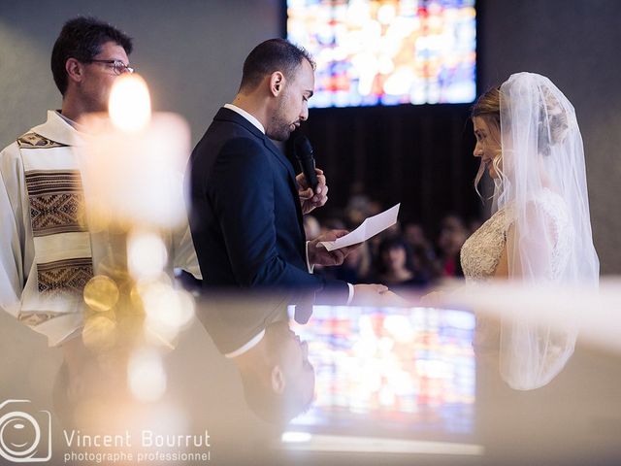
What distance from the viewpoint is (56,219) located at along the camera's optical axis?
1771 mm

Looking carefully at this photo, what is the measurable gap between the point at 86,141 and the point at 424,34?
444 cm

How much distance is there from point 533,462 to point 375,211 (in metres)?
5.88

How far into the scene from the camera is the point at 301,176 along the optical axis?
6.90ft

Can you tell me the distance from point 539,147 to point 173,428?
1650 mm

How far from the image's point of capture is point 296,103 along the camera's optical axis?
73.1 inches

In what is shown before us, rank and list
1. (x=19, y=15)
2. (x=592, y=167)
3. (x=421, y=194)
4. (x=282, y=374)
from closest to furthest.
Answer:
(x=282, y=374) < (x=19, y=15) < (x=592, y=167) < (x=421, y=194)

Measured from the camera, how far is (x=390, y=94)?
5.96 m

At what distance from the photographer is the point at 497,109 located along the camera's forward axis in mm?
2141

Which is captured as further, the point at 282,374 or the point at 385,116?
the point at 385,116

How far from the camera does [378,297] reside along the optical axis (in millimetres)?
1722

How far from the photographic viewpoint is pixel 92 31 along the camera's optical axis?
1808 mm

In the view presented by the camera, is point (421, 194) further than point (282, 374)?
Yes

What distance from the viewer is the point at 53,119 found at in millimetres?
1834

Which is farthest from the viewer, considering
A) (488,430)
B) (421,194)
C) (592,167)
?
(421,194)

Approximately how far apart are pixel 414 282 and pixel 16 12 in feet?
10.2

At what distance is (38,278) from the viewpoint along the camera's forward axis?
1.72m

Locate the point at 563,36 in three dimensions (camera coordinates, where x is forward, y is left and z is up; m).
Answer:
(5.60, -1.98, 1.54)

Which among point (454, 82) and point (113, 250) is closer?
point (113, 250)

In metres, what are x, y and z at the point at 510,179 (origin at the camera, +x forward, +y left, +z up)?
(2.13, -0.60, 0.16)

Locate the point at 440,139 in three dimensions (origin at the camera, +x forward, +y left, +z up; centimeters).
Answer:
(688, -125, 90)

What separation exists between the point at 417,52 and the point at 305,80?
414 cm

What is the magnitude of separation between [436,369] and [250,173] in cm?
67
